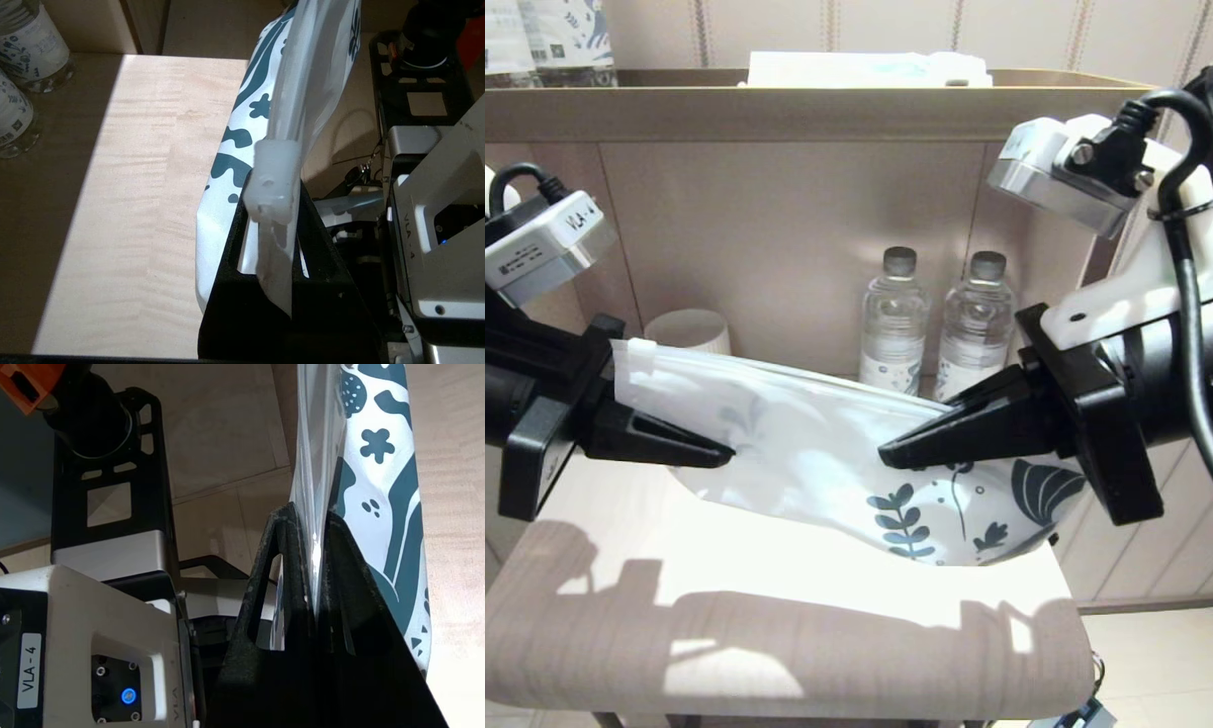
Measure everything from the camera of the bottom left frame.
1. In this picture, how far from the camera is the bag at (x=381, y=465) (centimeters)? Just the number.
15.8
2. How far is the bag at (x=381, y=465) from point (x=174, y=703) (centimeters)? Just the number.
35.9
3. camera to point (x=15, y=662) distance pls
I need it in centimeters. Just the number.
24.2
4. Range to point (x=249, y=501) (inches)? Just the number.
47.1
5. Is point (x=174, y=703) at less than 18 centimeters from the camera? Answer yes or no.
No.
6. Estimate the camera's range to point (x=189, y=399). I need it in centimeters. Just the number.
139.2
